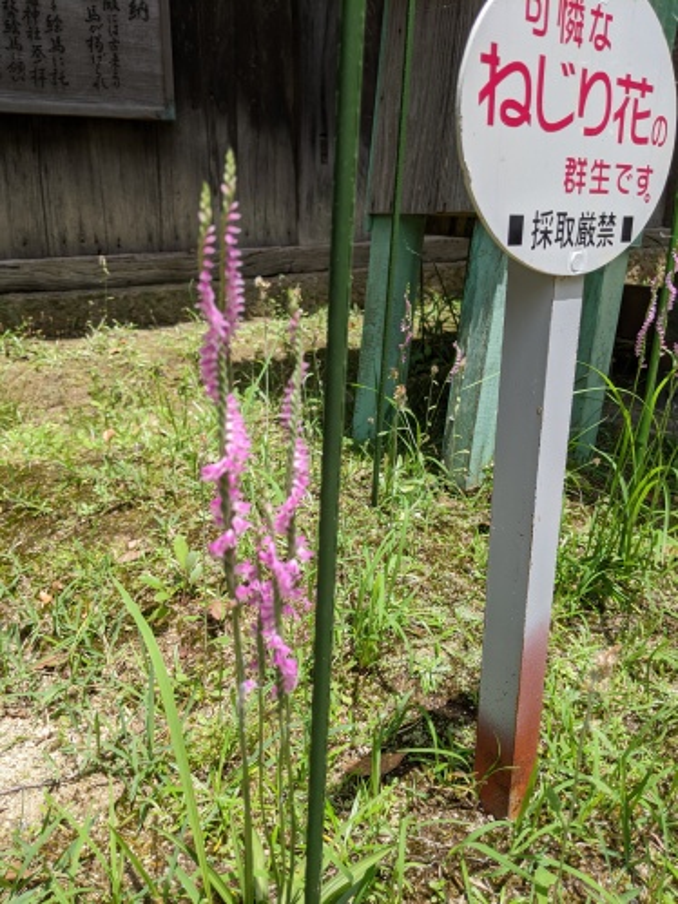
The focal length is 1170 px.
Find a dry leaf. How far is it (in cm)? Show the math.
Location: (383, 765)
Edges: (347, 770), (403, 758)
Size in the image = √((403 - 347)² + (770 - 758)²) = 57 px
True size ≈ 5.5 cm
Distance = focal length × true size / size in the image = 1170 × 5.5 / 57 = 112.9 cm
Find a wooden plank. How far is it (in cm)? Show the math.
Location: (376, 316)
Edges: (365, 441), (403, 218)
Size in the image = √((403 - 365)² + (441 - 218)²) = 226 px
True size ≈ 34.3 cm
Distance = focal length × true size / size in the image = 1170 × 34.3 / 226 = 177.6 cm
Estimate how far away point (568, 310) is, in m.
1.003
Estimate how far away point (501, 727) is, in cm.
107.2
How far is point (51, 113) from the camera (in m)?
2.292
